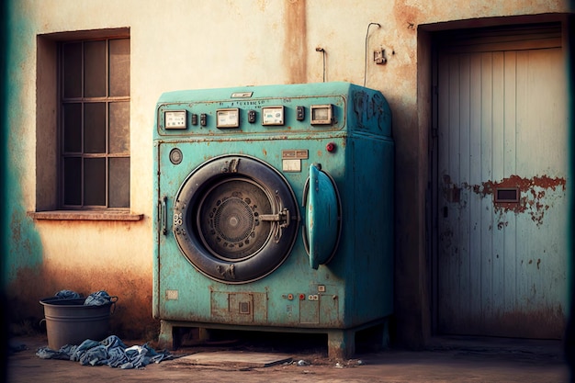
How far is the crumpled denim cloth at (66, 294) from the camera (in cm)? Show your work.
Opposite edges: (55, 294), (81, 294)
True size ≈ 20.3 cm
Apparent size = 81 - 55 = 26 px
Focal length ≈ 800 px
Distance from the camera = focal length · true size / apparent size = 800 · 20.3 / 26 = 624.6 cm
